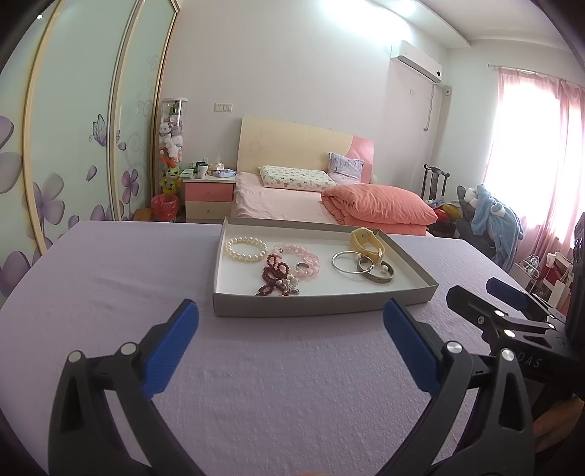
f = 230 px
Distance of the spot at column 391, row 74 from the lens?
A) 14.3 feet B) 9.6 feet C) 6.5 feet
C
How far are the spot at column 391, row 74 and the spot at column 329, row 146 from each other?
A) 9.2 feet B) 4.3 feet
B
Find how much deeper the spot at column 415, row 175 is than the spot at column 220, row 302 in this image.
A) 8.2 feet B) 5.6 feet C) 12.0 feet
A
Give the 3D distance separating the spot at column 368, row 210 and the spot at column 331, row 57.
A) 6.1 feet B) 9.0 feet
A
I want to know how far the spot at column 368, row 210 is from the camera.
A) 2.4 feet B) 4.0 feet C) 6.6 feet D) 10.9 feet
B
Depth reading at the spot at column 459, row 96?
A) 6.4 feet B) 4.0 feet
A
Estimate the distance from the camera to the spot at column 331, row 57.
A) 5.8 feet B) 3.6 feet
A
